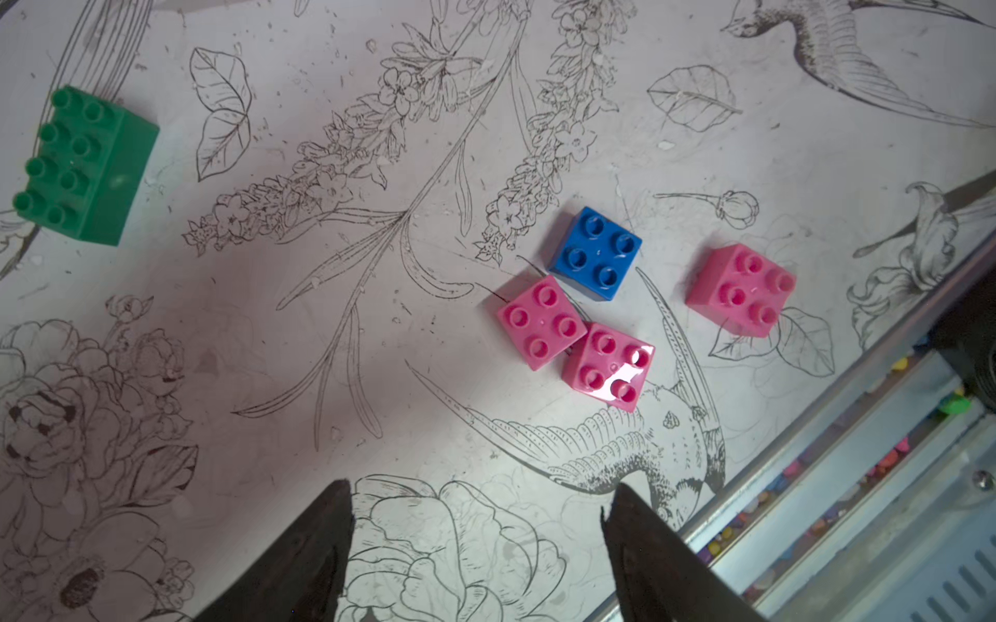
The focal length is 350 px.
Q: Which way — right or left — should the gripper move to line up with the pink brick at [742, 290]?
A) left B) right
A: B
Q: Relative to the green brick at [84, 169], is the pink brick at [742, 290] on the left or the right in the image?
A) left B) right
A: B
Q: The green brick at [84, 169] doesn't move. Which way, right or left, does the glossy blue square at [596, 253] need to travel in the image to reach it?
A) right B) left
A: B
Q: Is the studded pink square at [607, 368] right or left of the gripper's fingertips from this viewpoint?
A) right B) left
A: A
